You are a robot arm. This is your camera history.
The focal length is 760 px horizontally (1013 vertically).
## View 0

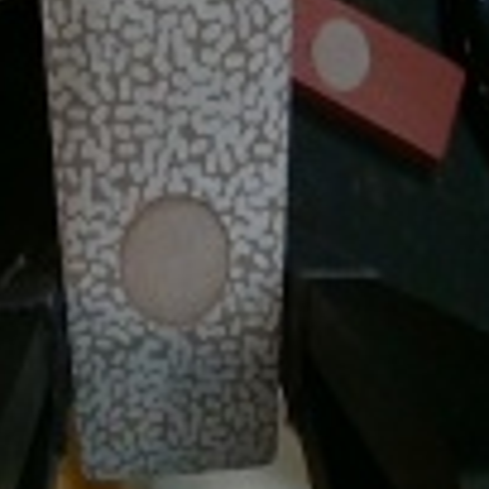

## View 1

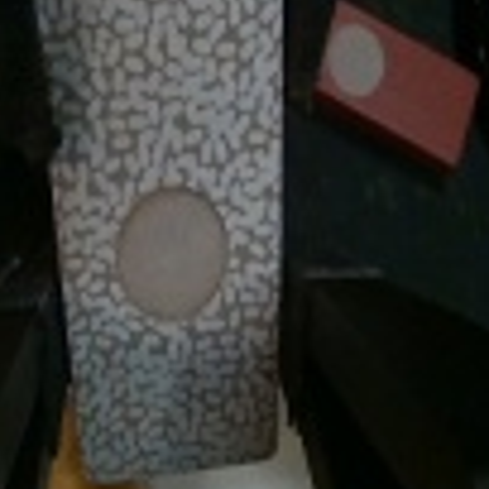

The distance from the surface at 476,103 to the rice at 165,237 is 6.3 in.
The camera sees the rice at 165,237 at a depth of 4.8 in.
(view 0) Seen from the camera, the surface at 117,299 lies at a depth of 4.9 in.
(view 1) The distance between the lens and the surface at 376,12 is 10.2 in.
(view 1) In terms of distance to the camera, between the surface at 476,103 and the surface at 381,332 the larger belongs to the surface at 476,103.
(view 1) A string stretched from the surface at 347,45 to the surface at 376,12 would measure 0.9 in.
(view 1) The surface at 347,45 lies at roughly 9.6 in from the camera.
